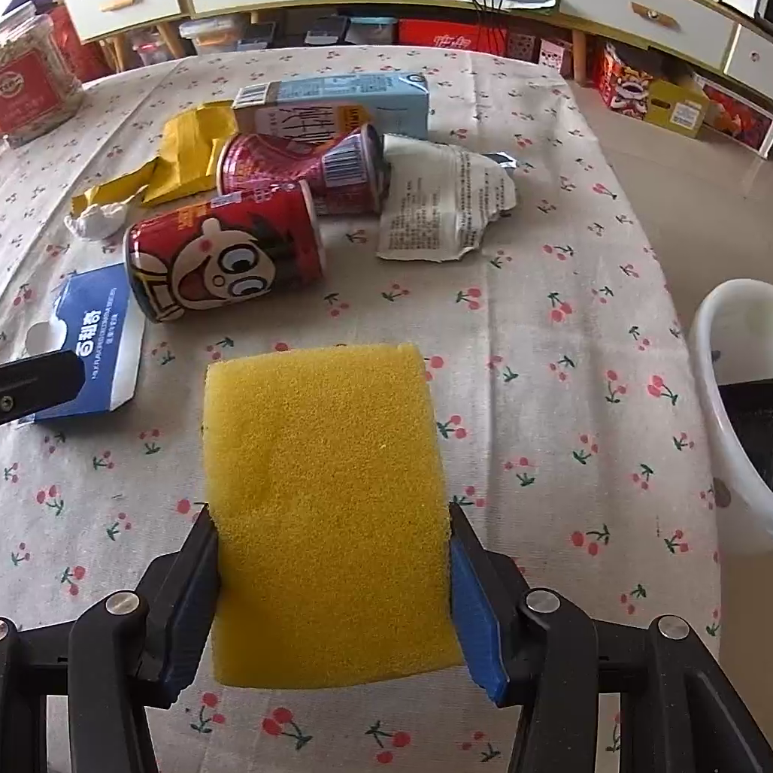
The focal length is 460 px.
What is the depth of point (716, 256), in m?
0.606
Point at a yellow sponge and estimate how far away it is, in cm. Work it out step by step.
Position in the image: (323, 514)
Endpoints: (216, 527), (449, 506)
Apparent size = √((449 - 216)² + (527 - 506)²) = 234 px
Real size ≈ 5.5 cm
Depth = focal length · real size / apparent size = 460 · 5.5 / 234 = 10.8 cm
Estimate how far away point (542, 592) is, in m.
0.076
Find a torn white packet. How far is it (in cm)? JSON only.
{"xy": [444, 206], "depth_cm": 21.8}
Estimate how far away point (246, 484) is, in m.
0.108
